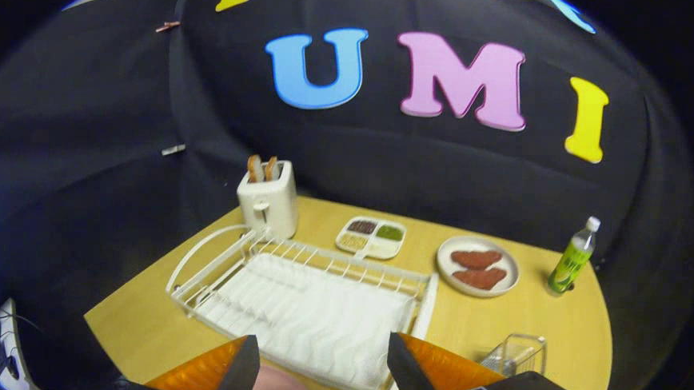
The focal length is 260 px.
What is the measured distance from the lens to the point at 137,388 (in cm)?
4.3

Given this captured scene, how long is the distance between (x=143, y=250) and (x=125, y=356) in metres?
0.570

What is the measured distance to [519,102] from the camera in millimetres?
556

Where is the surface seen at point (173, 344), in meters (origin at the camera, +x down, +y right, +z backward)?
(0.292, -0.310, -0.315)

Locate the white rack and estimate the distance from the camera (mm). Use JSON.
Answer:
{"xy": [301, 298], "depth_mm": 436}

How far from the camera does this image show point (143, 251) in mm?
717

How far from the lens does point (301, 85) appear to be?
2.372 feet

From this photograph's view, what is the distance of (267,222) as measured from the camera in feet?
1.903

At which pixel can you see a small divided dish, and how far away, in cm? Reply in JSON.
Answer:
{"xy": [372, 237], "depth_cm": 62.1}

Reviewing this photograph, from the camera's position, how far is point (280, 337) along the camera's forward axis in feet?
1.140

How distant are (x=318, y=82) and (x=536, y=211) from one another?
77.1 cm

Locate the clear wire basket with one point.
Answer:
(516,355)

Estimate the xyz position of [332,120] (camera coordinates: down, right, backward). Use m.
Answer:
(-0.255, -0.039, -0.748)

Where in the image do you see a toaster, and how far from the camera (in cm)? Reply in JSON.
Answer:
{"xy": [268, 197], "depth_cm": 55.7}

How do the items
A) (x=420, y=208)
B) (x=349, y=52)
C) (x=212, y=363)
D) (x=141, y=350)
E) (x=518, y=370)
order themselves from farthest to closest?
(x=420, y=208) → (x=349, y=52) → (x=141, y=350) → (x=518, y=370) → (x=212, y=363)

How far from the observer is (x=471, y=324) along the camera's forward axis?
0.377 meters

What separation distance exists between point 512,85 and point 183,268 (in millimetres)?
1019

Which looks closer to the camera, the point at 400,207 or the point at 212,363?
the point at 212,363

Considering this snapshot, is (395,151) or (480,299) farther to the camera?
(395,151)

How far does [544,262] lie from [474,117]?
47.3cm

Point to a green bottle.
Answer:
[572,259]

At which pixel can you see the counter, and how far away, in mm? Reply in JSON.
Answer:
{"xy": [525, 313], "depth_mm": 384}

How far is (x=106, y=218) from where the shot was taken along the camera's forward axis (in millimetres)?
583
